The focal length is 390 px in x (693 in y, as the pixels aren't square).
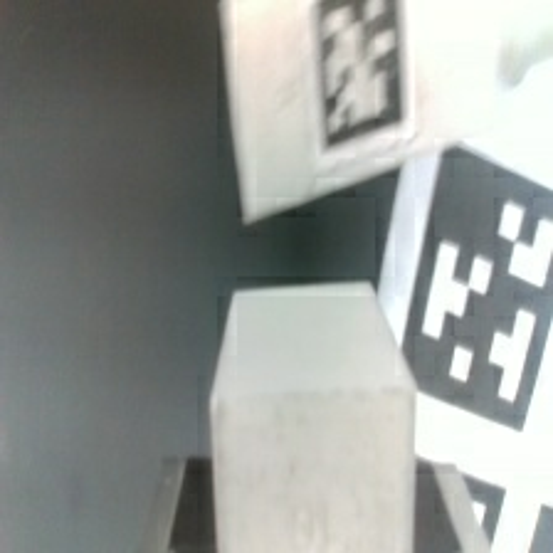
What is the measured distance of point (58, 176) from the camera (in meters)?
0.125

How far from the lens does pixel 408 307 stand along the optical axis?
131mm

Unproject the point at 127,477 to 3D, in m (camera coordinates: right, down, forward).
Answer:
(-0.055, 0.042, 0.141)

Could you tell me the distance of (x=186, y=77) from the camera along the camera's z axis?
121 mm

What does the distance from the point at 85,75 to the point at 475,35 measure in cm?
10.9

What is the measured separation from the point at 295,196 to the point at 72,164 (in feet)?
0.249

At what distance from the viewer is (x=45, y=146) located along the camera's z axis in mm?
124

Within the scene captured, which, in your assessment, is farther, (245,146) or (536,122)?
(536,122)

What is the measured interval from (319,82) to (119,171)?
0.069 metres

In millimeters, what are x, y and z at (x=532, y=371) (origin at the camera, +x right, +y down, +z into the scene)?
(87, 19, 135)

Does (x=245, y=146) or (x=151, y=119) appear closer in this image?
(x=245, y=146)

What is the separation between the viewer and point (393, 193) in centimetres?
12.6

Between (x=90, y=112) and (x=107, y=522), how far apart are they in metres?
0.083

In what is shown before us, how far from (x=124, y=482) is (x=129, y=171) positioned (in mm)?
64

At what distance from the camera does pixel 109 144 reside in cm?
12.4

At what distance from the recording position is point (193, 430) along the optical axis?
138 millimetres

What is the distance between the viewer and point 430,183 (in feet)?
0.410

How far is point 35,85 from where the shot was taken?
0.397 feet

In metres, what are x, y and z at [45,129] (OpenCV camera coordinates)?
(-0.074, -0.025, 0.123)

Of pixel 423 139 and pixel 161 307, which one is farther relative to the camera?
pixel 161 307

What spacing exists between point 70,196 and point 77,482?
0.059 meters
